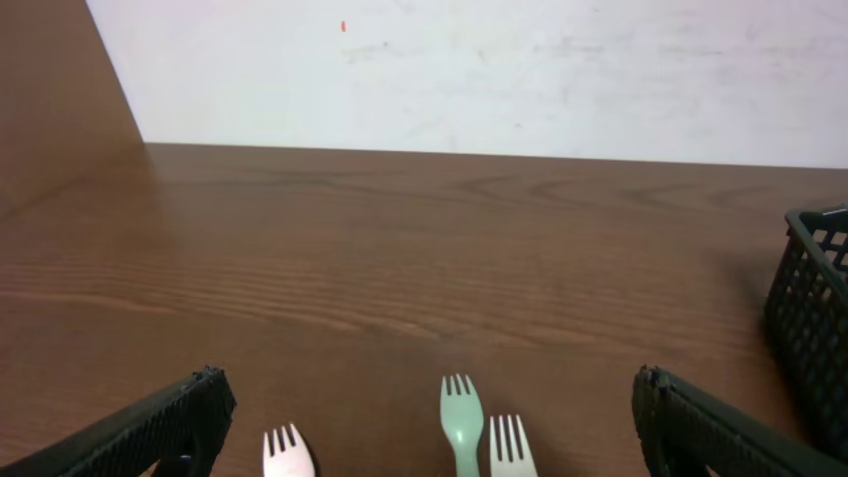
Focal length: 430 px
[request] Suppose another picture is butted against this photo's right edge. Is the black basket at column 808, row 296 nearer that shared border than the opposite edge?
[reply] Yes.
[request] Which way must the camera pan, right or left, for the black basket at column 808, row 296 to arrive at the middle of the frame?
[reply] Right.
